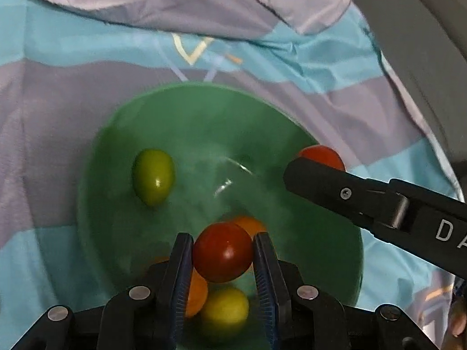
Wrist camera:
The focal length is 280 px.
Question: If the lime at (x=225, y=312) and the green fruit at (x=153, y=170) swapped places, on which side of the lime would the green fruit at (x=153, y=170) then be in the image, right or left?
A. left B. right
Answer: B

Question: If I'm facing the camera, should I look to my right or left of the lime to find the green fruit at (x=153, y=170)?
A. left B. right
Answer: B

